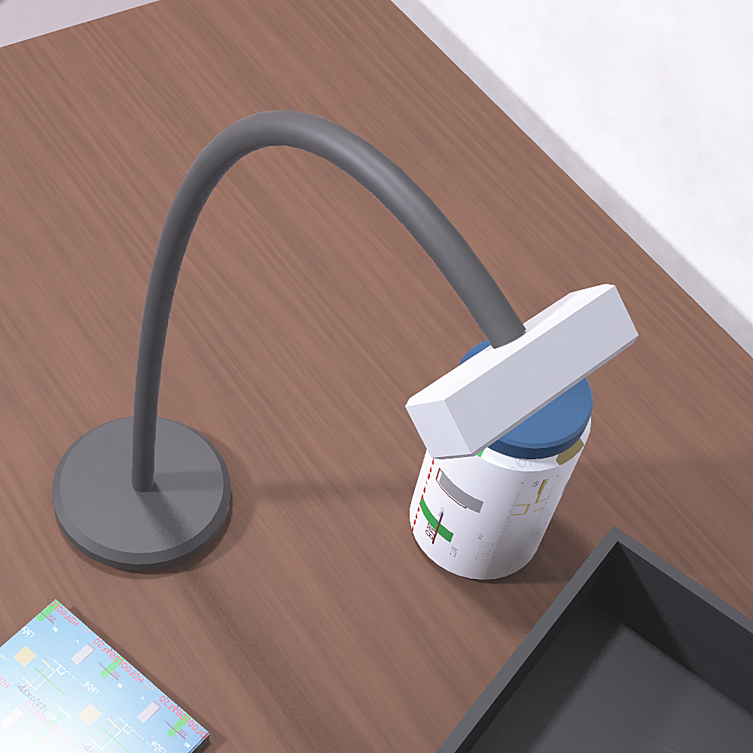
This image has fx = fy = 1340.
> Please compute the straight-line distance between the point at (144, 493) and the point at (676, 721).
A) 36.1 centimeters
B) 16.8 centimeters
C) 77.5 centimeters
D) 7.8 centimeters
A
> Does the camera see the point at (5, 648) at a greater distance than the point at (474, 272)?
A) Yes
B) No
A
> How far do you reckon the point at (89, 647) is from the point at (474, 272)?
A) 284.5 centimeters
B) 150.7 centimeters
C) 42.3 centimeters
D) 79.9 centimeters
C
